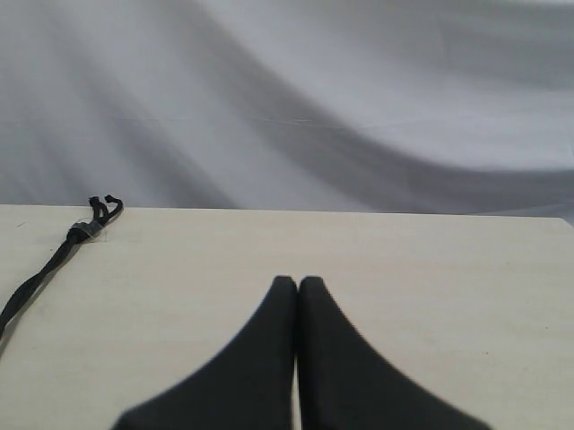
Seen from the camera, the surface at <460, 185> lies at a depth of 90 cm.
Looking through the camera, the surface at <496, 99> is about 81 cm away.
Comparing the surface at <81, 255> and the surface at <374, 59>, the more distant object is the surface at <374, 59>.
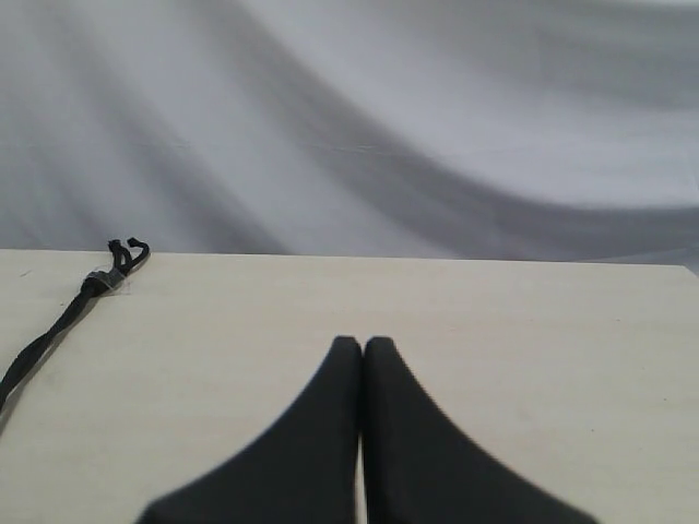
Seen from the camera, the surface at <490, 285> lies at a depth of 65 cm.
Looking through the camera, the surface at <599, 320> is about 58 cm away.
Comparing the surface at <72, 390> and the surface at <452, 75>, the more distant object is the surface at <452, 75>.
